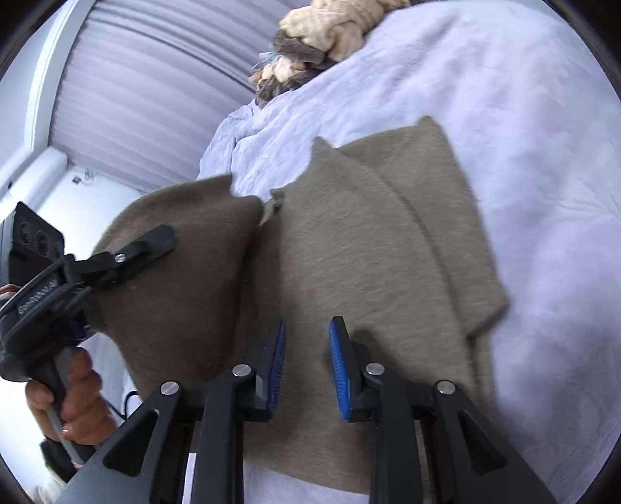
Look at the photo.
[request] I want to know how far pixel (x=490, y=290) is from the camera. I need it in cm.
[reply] 7.9 cm
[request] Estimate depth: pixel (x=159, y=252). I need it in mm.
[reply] 123 mm
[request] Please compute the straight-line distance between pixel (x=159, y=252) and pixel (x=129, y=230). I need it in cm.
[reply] 5.0 cm
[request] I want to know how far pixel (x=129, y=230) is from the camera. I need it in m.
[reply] 0.140 m
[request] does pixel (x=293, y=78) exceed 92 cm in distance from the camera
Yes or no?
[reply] No
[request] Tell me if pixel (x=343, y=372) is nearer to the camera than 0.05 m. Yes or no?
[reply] No
